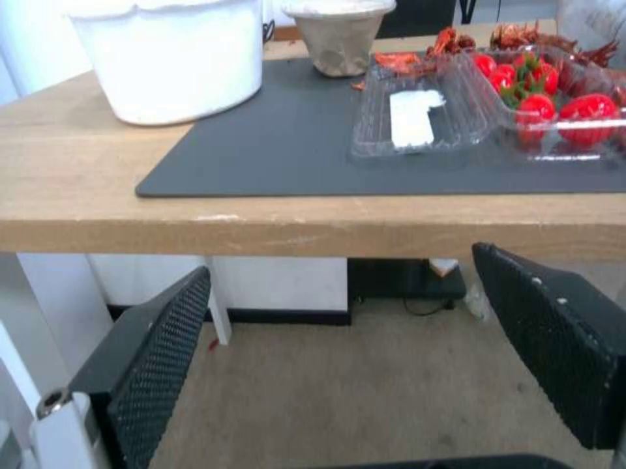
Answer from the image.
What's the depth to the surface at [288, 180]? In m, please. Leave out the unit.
0.242
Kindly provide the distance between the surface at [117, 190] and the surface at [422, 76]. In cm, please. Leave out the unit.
34.2
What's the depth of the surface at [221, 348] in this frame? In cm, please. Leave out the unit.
109.5
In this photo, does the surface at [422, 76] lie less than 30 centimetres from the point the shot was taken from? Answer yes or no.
no
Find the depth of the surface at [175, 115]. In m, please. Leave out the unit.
0.345
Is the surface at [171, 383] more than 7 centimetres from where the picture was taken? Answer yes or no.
yes
